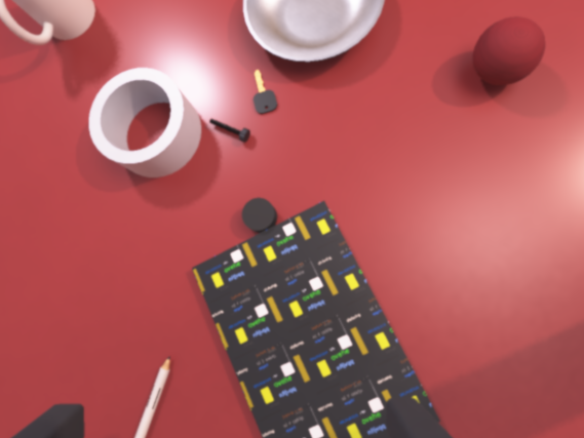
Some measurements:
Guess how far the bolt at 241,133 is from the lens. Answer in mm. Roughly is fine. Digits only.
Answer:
389
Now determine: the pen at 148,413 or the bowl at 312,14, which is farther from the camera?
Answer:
bowl
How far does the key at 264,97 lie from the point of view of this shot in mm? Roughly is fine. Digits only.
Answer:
405
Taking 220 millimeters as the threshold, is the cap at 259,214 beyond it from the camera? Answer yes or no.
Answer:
yes
